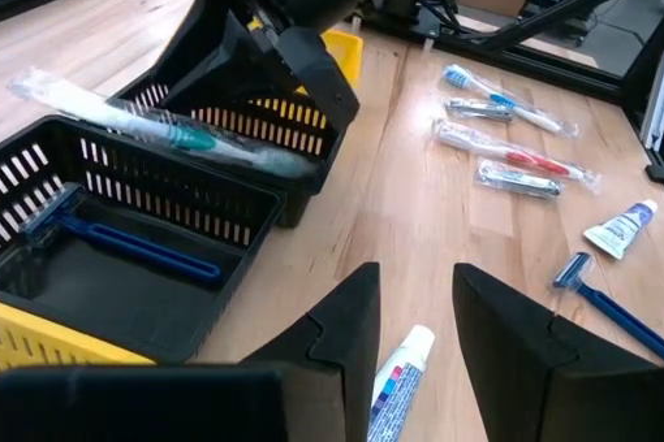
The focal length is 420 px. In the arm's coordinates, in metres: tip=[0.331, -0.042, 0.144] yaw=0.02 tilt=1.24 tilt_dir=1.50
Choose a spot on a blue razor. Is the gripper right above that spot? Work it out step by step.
Blue razor: at (55, 216)
Going straight down, the gripper lands: below the picture
Error right in the picture ≈ -0.183 m
Error up in the picture ≈ 0.122 m
Picture right, in the arm's axes = (cos(yaw), sin(yaw)) = (cos(0.02), sin(0.02)) = (1.000, 0.020)
Picture up, in the arm's axes = (-sin(yaw), cos(yaw)) = (-0.020, 1.000)
Move = error right × picture right + error up × picture up = -0.183 × (1.000, 0.020) + 0.122 × (-0.020, 1.000) = (-0.185, 0.118) m
Target = tip + move = (0.331, -0.042) + (-0.185, 0.118) = (0.146, 0.076) m
Length of the move = √((-0.185)² + 0.118²) = 0.219 m
Lined up (within 0.02 m)? 0.219 ≥ 0.02, so no
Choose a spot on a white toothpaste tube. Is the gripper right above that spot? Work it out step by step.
White toothpaste tube: at (613, 234)
Going straight down, the gripper lands: below the picture
Error right in the picture ≈ 0.238 m
Error up in the picture ≈ 0.206 m
Picture right, in the arm's axes = (cos(yaw), sin(yaw)) = (cos(0.02), sin(0.02)) = (1.000, 0.020)
Picture up, in the arm's axes = (-sin(yaw), cos(yaw)) = (-0.020, 1.000)
Move = error right × picture right + error up × picture up = 0.238 × (1.000, 0.020) + 0.206 × (-0.020, 1.000) = (0.234, 0.211) m
Target = tip + move = (0.331, -0.042) + (0.234, 0.211) = (0.565, 0.169) m
Length of the move = √(0.234² + 0.211²) = 0.315 m
Lined up (within 0.02 m)? 0.315 ≥ 0.02, so no
